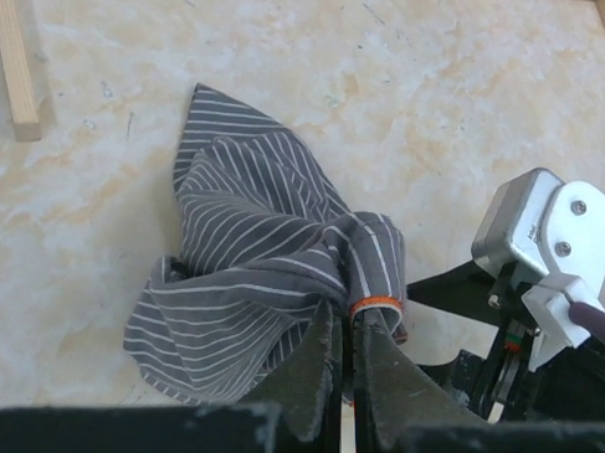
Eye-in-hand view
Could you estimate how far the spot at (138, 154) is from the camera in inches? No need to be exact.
13
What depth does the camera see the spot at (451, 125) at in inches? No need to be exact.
18
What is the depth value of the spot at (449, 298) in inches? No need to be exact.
13
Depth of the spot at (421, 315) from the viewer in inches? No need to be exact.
15
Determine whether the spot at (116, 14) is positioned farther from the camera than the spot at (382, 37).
No
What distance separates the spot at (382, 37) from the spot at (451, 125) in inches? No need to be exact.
4
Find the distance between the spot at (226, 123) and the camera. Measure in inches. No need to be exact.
14
